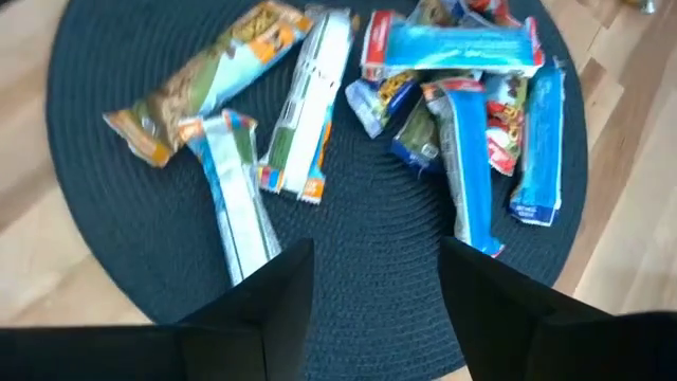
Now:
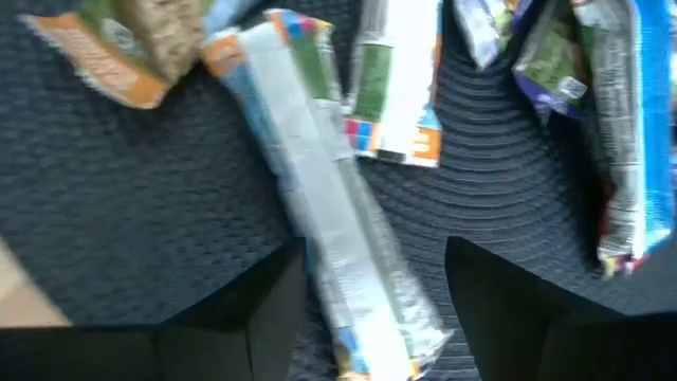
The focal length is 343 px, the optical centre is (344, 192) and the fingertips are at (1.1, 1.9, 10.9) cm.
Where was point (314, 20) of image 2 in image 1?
[248, 118]
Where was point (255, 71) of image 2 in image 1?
[209, 143]
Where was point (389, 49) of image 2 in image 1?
[292, 131]
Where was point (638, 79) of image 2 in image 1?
[458, 149]
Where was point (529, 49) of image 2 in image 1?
[404, 125]
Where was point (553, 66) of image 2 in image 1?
[417, 137]
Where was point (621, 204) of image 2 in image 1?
[458, 227]
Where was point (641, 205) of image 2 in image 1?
[467, 228]
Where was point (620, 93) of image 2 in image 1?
[452, 156]
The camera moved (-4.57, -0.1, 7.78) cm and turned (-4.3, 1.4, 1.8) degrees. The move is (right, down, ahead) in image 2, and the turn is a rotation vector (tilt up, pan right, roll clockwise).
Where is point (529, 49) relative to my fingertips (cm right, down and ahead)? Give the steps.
In image 1: (404, 125)
Lens distortion: small
Corrected for the turn = (404, 125) rotated by (4.3, -1.4, -1.8) degrees = (394, 96)
Shift in x = 394 - 529 = -135 px
Pixels from centre = 394 - 344 = 50 px
Depth = (focal length * move right - pixels from centre * move ahead) / shift = (343 * (-4.57) - 50 * 7.78) / (-135) = (-1567.51 - 389) / (-135) = -1956.51 / (-135) = 14.5 cm
Right of the camera = (x - centre x) * depth / focal length = (529 - 344) * 14.5 / 343 = 7.8 cm
Down from the camera = (y - centre y) * depth / focal length = (49 - 192) * 14.5 / 343 = -6.0 cm
From the fingertips = (right, down, depth) - fingertips = (7.8, -6.0, 14.5) - (1.1, 1.9, 10.9) = (6.7, -7.9, 3.6) cm
Is that point where the fingertips would close? no
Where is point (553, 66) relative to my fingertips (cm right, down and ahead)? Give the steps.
In image 1: (417, 137)
Lens distortion: small
Corrected for the turn = (417, 137) rotated by (4.3, -1.4, -1.8) degrees = (407, 108)
Shift in x = 407 - 553 = -146 px
Pixels from centre = 407 - 344 = 63 px
Depth = (focal length * move right - pixels from centre * move ahead) / shift = (343 * (-4.57) - 63 * 7.78) / (-146) = (-1567.51 - 490.14) / (-146) = -2057.65 / (-146) = 14.1 cm
Right of the camera = (x - centre x) * depth / focal length = (553 - 344) * 14.1 / 343 = 8.6 cm
Down from the camera = (y - centre y) * depth / focal length = (66 - 192) * 14.1 / 343 = -5.2 cm
From the fingertips = (right, down, depth) - fingertips = (8.6, -5.2, 14.1) - (1.1, 1.9, 10.9) = (7.5, -7.1, 3.2) cm
Is that point where the fingertips would close? no
